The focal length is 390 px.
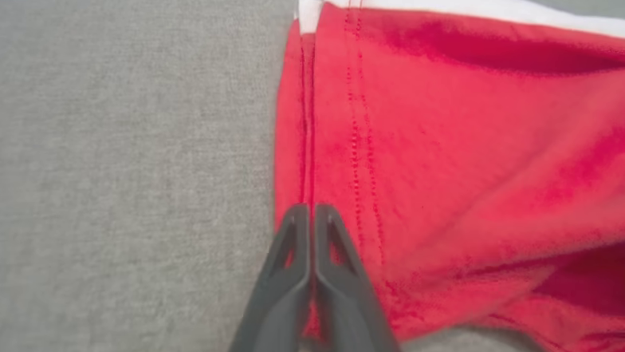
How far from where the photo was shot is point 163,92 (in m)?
0.154

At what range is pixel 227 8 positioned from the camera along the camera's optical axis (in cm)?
19.8

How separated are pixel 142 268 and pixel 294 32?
0.115 metres

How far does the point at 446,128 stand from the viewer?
0.138 metres

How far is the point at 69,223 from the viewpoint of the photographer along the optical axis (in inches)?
4.60

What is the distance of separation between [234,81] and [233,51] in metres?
0.021

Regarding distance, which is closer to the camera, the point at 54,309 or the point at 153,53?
the point at 54,309

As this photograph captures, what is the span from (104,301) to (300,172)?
0.065m

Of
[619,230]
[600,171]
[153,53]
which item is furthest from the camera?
[153,53]

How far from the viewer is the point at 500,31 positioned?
0.150 metres

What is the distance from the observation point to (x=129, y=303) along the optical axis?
105 millimetres

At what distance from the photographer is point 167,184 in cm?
12.8

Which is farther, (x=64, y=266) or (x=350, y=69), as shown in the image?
(x=350, y=69)

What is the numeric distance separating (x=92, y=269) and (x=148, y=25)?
12.2cm

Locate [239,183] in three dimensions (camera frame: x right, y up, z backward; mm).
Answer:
(-24, -2, -131)

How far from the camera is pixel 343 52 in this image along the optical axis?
149 millimetres

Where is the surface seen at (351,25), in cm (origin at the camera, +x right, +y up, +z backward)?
(1.5, 6.0, -15.5)
